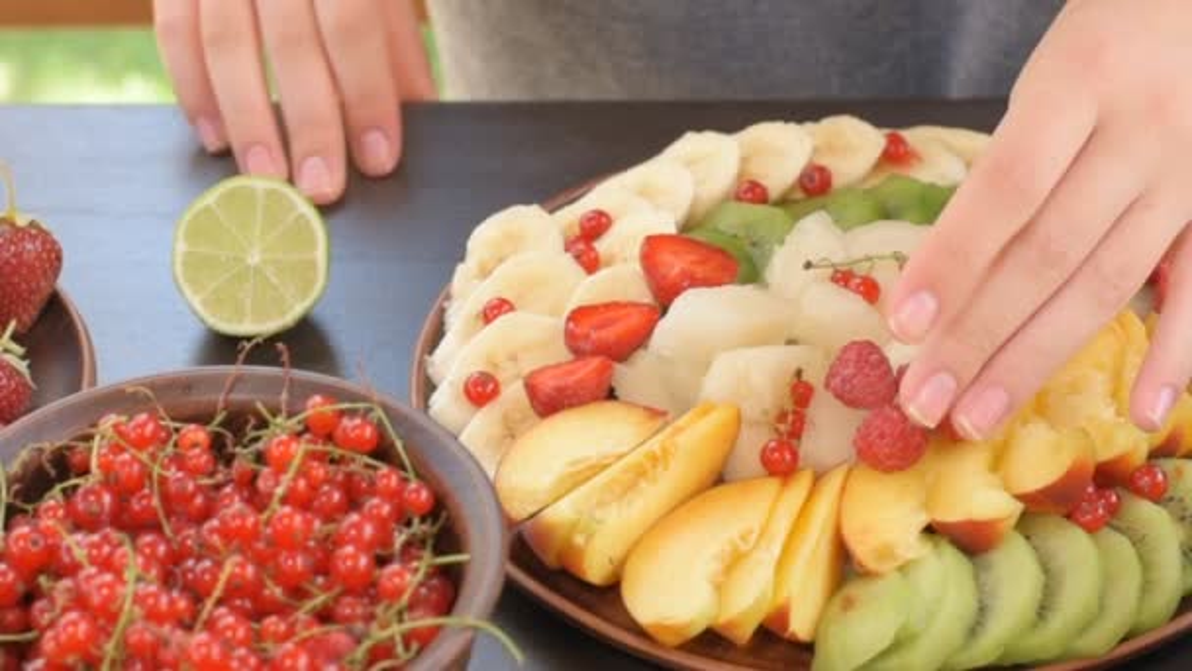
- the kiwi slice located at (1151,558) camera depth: 0.731 meters
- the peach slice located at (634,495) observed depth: 0.735 meters
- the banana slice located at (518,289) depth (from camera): 0.832 meters
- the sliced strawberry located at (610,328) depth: 0.791 meters
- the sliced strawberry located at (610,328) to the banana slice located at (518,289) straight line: 0.051 meters
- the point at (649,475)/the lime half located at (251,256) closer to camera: the point at (649,475)
